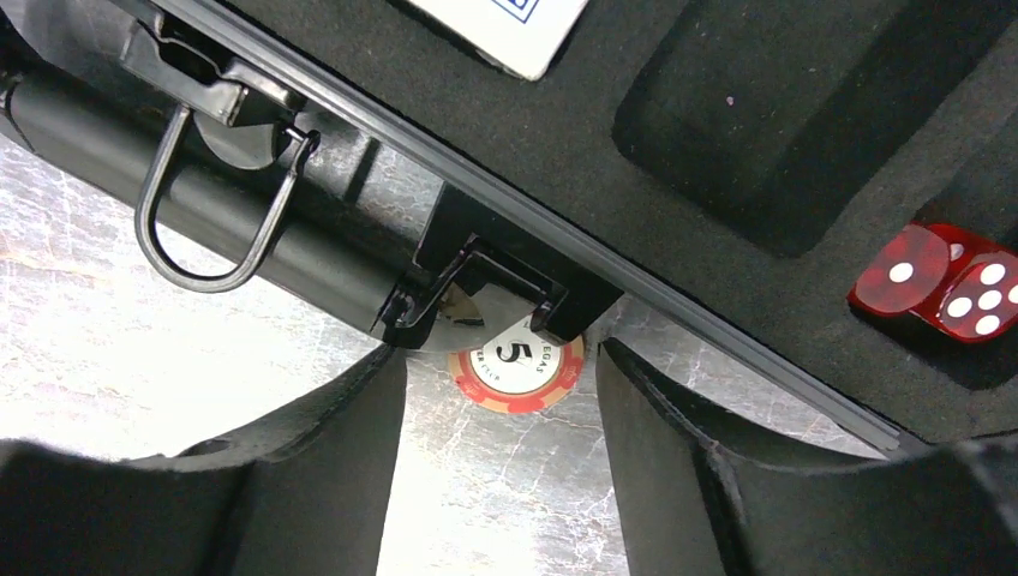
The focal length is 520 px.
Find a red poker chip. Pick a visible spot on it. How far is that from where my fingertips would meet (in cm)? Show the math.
Where the fingertips would meet: at (500, 348), depth ≈ 15.0 cm
Red poker chip: at (518, 375), depth ≈ 15.3 cm
Ahead = object depth − fingertip depth = 15.3 − 15.0 = 0.3 cm
Right of the fingertips ≈ 0.5 cm
Down from the fingertips ≈ 0.8 cm
Total distance = √(ahead² + right² + down²) = √(0.3² + 0.5² + 0.8²) = 1.0 cm
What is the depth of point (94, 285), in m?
0.148
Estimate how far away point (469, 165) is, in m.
0.083
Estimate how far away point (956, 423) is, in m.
0.100
